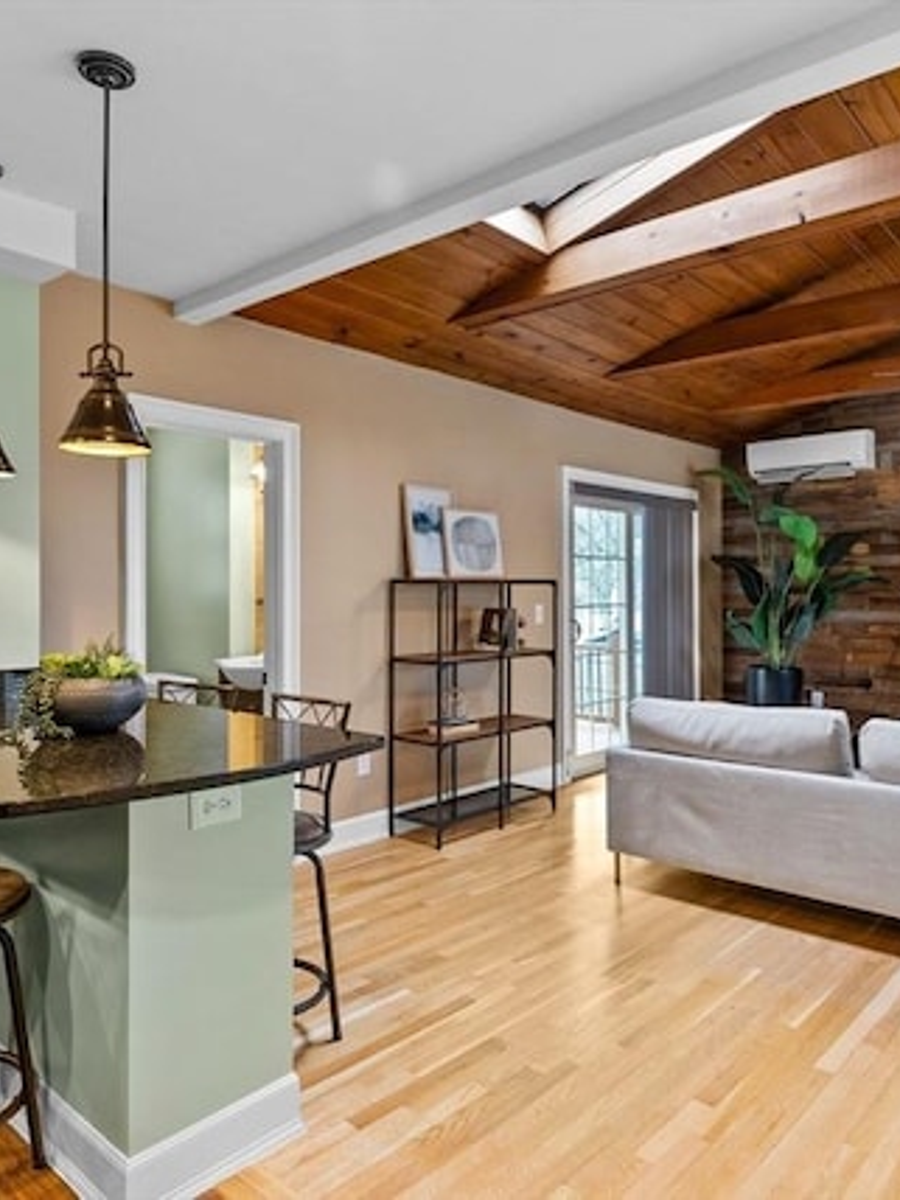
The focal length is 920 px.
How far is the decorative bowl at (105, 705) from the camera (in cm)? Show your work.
Opposite edges: (51, 703), (147, 700)
Actual size ~ 23.0 cm
Apparent size = sqrt((147 - 51)**2 + (703 - 700)**2) = 96 px
Depth = focal length * actual size / apparent size = 920 * 23.0 / 96 = 220.4 cm
